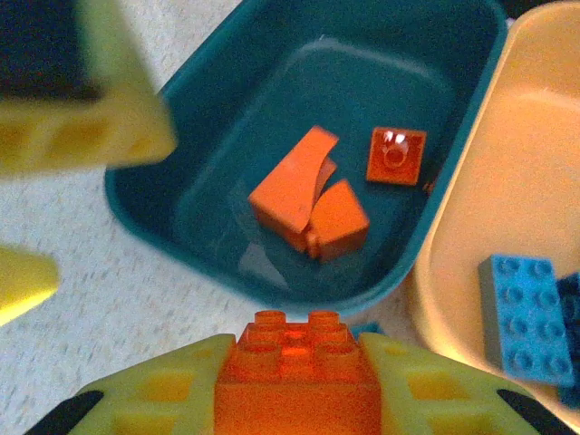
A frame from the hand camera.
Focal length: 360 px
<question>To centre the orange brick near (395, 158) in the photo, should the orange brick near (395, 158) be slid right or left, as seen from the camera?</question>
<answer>left</answer>
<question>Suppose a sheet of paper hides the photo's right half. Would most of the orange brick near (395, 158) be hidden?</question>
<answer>yes</answer>
